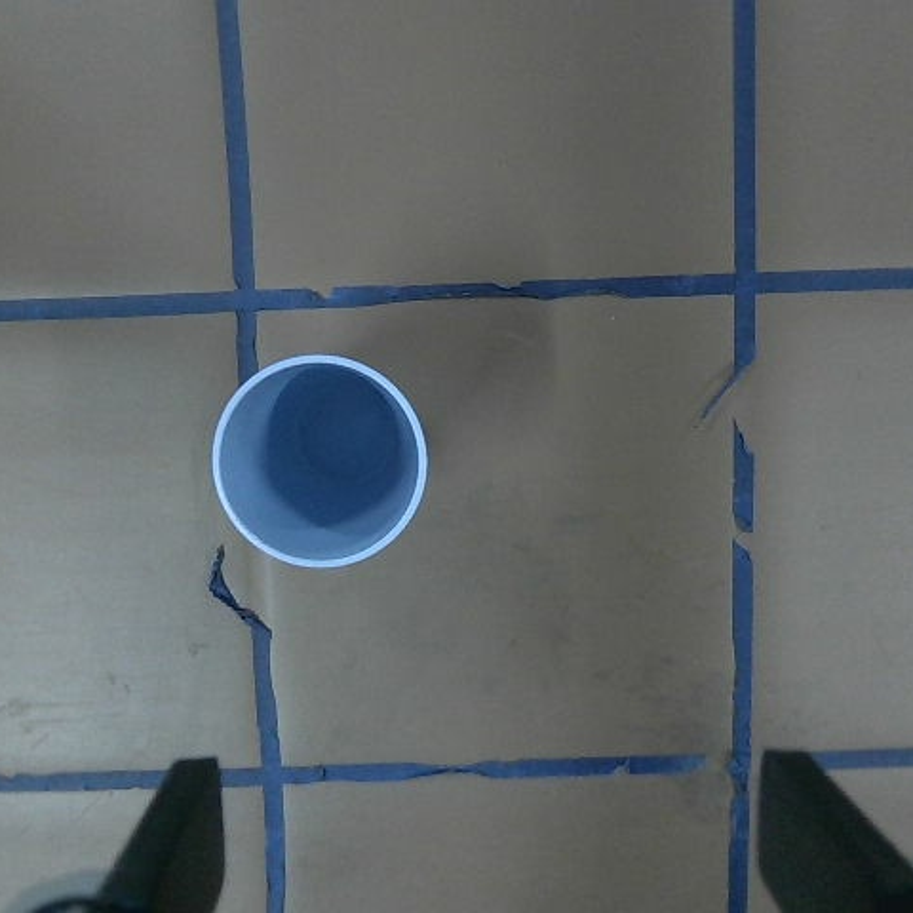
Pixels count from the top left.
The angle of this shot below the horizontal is 82 deg.
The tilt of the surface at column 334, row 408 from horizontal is 1 deg.
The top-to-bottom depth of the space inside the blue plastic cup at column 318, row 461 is 3.9 inches.
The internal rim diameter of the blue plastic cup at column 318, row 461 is 2.8 inches.
